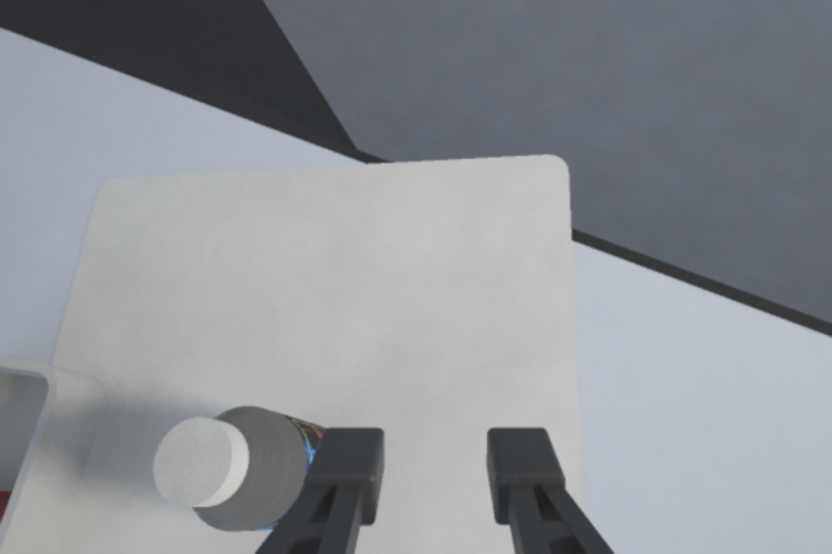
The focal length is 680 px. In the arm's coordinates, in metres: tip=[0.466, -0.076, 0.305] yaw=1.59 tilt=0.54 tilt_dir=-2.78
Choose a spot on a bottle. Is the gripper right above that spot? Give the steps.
Bottle: pixel (236, 465)
Spot straight below the gripper: (532, 487)
Error right in the picture ≈ -0.097 m
Error up in the picture ≈ 0.006 m
Picture right, in the arm's axes = (cos(yaw), sin(yaw)) = (cos(1.59), sin(1.59)) = (-0.019, 1.000)
Picture up, in the arm's axes = (-sin(yaw), cos(yaw)) = (-1.000, -0.019)
Move = error right × picture right + error up × picture up = -0.097 × (-0.019, 1.000) + 0.006 × (-1.000, -0.019) = (-0.004, -0.097) m
New position = tip + move = (0.466, -0.076) + (-0.004, -0.097) = (0.462, -0.173) m
Length of the move = √((-0.004)² + (-0.097)²) = 0.097 m
Lined up (within 0.02 m)? 0.097 ≥ 0.02, so no
